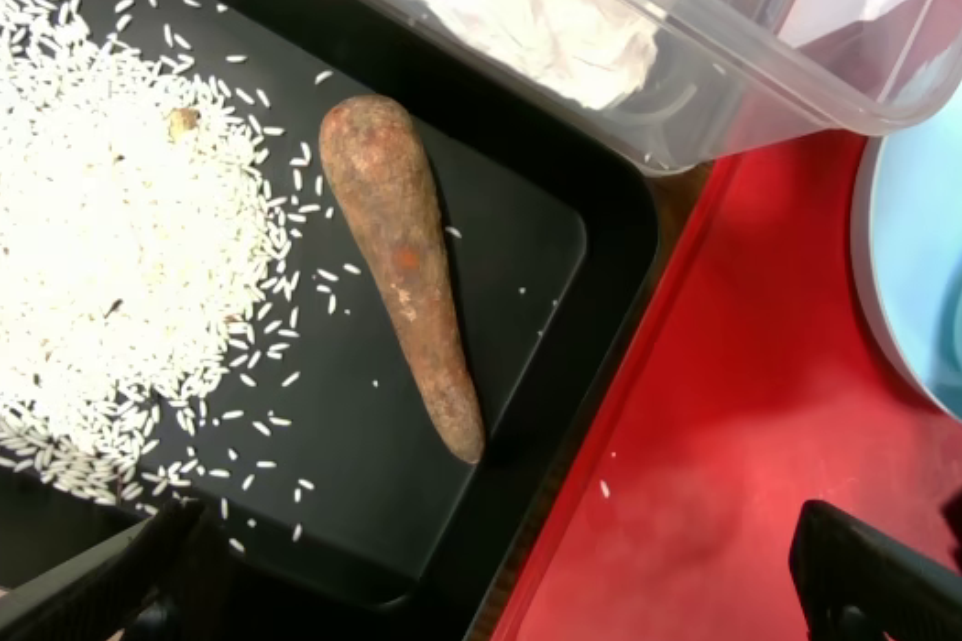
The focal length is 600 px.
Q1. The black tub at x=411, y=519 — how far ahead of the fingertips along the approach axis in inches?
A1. 3.6 inches

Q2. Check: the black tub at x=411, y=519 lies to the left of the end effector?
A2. Yes

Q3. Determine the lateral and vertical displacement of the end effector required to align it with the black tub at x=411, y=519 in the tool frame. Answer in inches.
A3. 1.4 inches left, then 3.4 inches down

